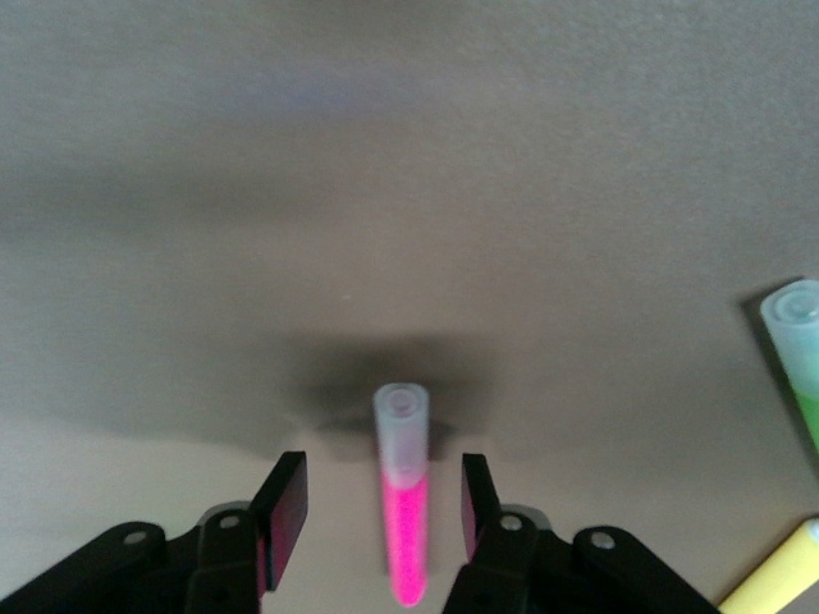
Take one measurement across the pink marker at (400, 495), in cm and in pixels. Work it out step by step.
Real span ≈ 1.6 cm
Opposite edges: (381, 495), (428, 495)
Span in the image = 428 - 381 = 47 px
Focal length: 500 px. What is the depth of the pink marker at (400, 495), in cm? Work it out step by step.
Distance = focal length · real span / span in the image = 500 · 1.6 / 47 = 17.0 cm
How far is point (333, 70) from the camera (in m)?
0.10
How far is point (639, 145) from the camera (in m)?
0.11
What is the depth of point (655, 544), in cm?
21.5
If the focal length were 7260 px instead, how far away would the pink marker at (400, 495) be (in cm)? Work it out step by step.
Distance = focal length · real span / span in the image = 7260 · 1.6 / 47 = 247.1 cm
